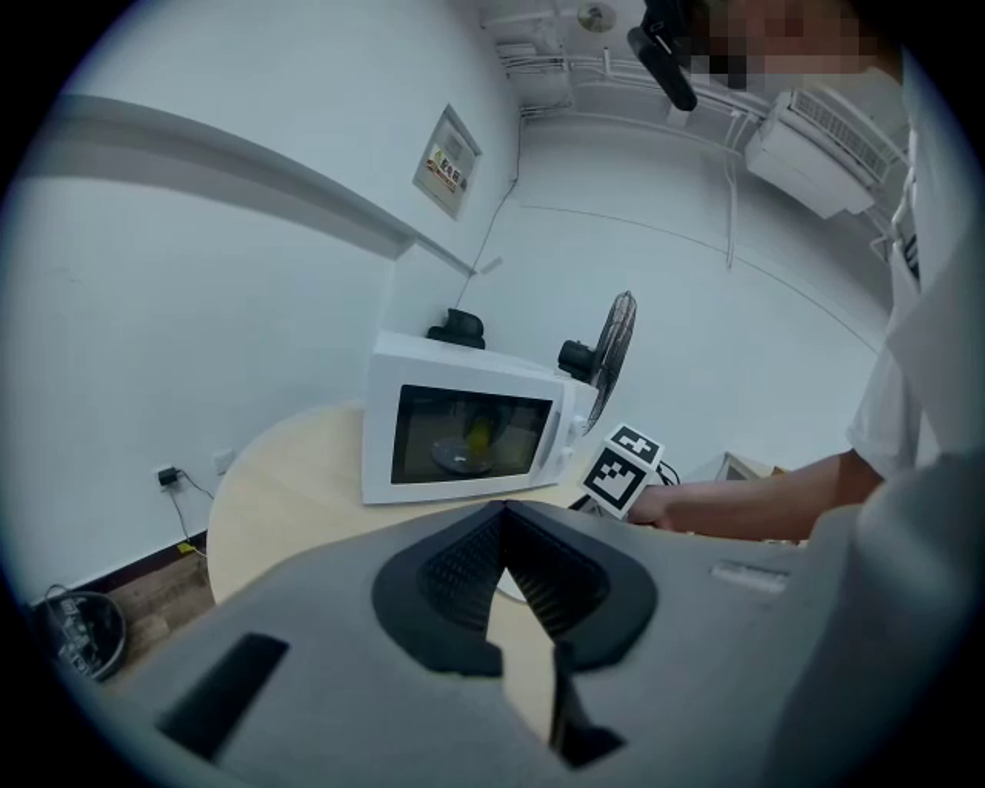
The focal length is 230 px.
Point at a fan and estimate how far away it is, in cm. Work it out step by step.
Location: (596, 368)
Edge pixels: (563, 344), (620, 367)
Size in the image = √((620 - 563)² + (367 - 344)²) = 61 px
Physical size ≈ 31.5 cm
Depth = focal length · physical size / size in the image = 230 · 31.5 / 61 = 118.8 cm
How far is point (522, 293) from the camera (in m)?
1.646
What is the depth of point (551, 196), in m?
1.482
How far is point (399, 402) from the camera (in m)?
0.300
